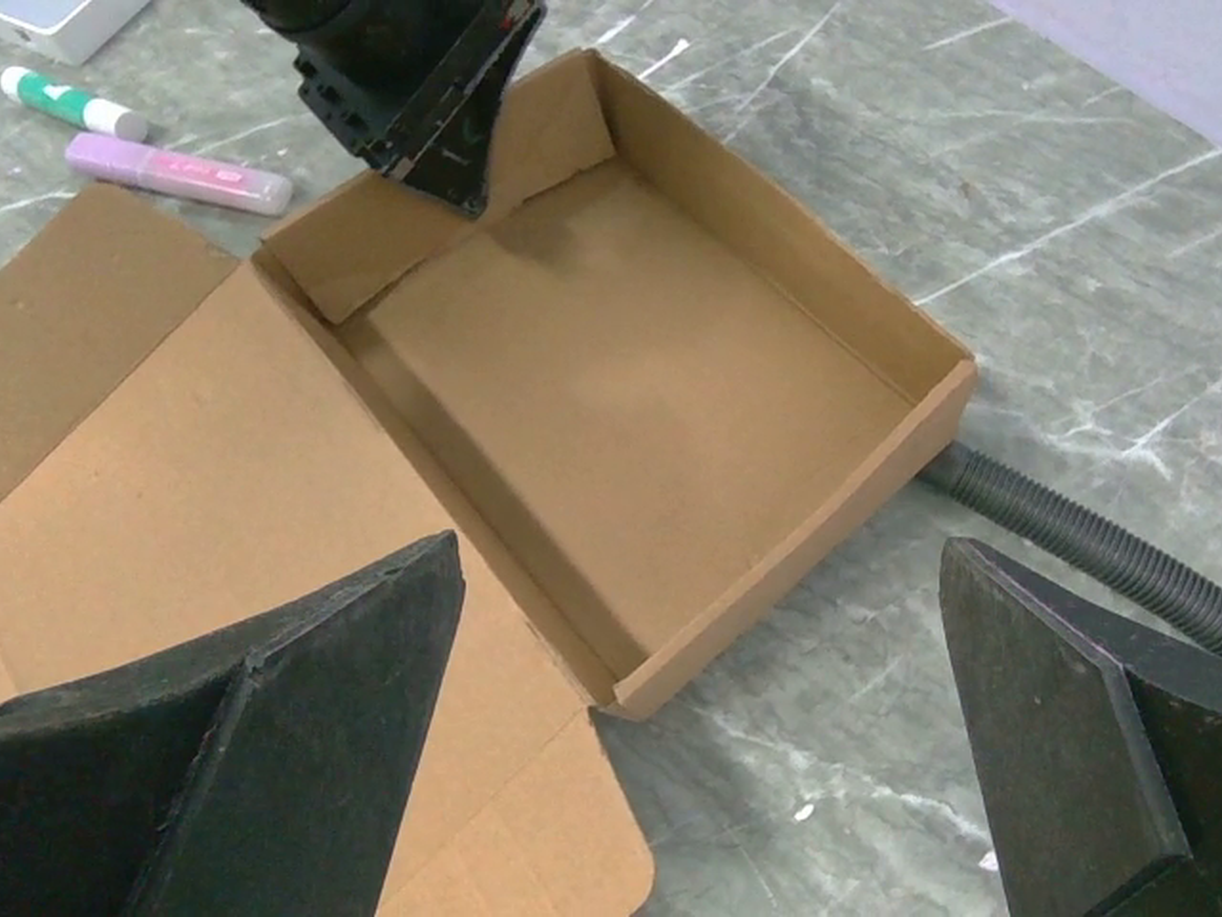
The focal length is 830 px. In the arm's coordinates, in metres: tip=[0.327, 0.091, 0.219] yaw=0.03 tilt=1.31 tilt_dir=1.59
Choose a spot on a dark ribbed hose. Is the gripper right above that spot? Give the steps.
Dark ribbed hose: pixel (1070, 530)
Where the gripper would land: (713, 718)
Offset right in the image ≈ 0.152 m
Offset up in the image ≈ 0.074 m
Image right, in the arm's axes = (cos(yaw), sin(yaw)) = (cos(0.03), sin(0.03)) = (1.000, 0.030)
Image up, in the arm's axes = (-sin(yaw), cos(yaw)) = (-0.030, 1.000)
Move = offset right × image right + offset up × image up = 0.152 × (1.000, 0.030) + 0.074 × (-0.030, 1.000) = (0.150, 0.079) m
Target = tip + move = (0.327, 0.091) + (0.150, 0.079) = (0.477, 0.170) m
Length of the move = √(0.150² + 0.079²) = 0.170 m
Lined up (within 0.02 m)? 0.170 ≥ 0.02, so no
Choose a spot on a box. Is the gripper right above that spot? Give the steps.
Box: pixel (613, 381)
Where the gripper would land: (713, 718)
Offset right in the image ≈ -0.048 m
Offset up in the image ≈ 0.154 m
Image right, in the arm's axes = (cos(yaw), sin(yaw)) = (cos(0.03), sin(0.03)) = (1.000, 0.030)
Image up, in the arm's axes = (-sin(yaw), cos(yaw)) = (-0.030, 1.000)
Move = offset right × image right + offset up × image up = -0.048 × (1.000, 0.030) + 0.154 × (-0.030, 1.000) = (-0.053, 0.153) m
Target = tip + move = (0.327, 0.091) + (-0.053, 0.153) = (0.274, 0.244) m
Length of the move = √((-0.053)² + 0.153²) = 0.162 m
Lined up (within 0.02 m)? 0.162 ≥ 0.02, so no
